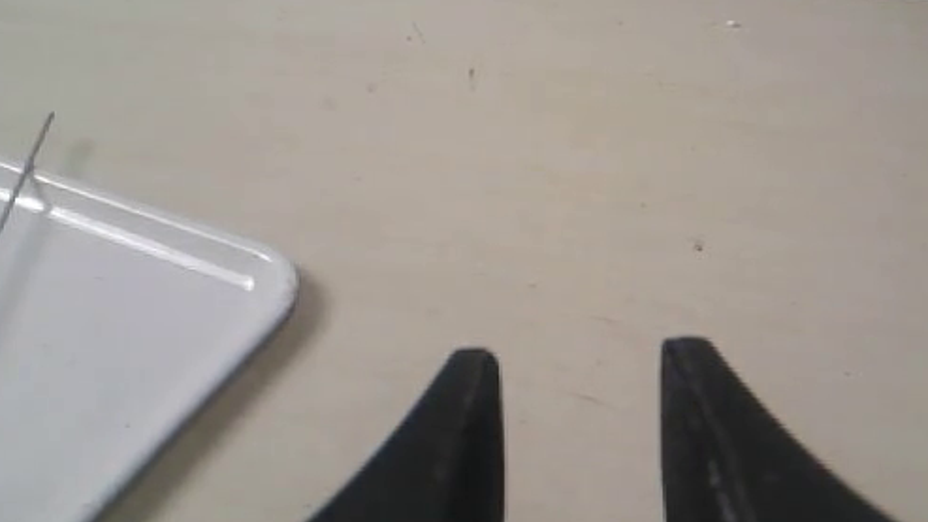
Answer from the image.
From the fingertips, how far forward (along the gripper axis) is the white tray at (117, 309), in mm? around 220 mm
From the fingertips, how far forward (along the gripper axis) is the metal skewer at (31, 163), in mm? around 307 mm
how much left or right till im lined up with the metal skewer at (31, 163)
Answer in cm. left by 24.8 cm
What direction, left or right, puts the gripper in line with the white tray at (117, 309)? left
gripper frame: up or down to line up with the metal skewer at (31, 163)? down
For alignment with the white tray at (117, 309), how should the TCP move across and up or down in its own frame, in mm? left by 175 mm and down by 106 mm
